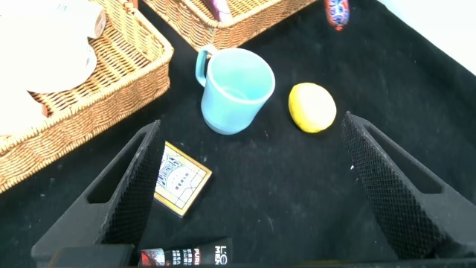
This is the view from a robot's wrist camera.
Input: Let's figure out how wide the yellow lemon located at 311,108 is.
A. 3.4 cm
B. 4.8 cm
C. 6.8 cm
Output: C
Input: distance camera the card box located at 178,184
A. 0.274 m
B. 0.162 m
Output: A
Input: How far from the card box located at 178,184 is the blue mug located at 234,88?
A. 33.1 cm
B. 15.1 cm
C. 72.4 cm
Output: B
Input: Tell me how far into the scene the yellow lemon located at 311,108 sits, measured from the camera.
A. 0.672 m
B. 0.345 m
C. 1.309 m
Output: B
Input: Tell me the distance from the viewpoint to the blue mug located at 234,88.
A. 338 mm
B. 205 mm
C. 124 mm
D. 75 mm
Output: A
